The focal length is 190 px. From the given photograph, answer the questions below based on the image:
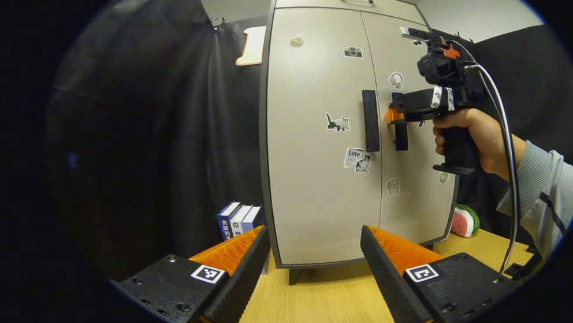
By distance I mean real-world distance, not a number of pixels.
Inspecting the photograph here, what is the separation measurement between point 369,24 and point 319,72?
23.1 cm

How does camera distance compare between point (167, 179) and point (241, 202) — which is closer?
point (167, 179)

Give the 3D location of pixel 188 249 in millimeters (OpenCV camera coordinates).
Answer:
(-396, 388, 570)

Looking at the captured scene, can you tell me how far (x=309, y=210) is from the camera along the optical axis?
1.278 feet

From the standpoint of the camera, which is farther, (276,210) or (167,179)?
(167,179)

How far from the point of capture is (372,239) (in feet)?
0.370

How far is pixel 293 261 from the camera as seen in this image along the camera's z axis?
0.413 metres

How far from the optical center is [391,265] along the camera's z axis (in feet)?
0.246

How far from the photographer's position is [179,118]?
605 mm

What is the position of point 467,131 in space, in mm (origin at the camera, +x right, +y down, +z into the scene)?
(245, -42, 159)

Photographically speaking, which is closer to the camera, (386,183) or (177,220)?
(386,183)

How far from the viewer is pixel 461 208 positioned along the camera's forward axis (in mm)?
528

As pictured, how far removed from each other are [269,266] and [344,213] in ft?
1.270

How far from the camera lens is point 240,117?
2.565 ft

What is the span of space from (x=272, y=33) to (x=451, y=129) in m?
0.448

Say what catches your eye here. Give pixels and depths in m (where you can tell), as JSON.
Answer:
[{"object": "table", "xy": [315, 307]}, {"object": "shoe cabinet", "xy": [344, 127], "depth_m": 0.360}]

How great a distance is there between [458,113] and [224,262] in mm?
300

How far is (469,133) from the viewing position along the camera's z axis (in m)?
0.155
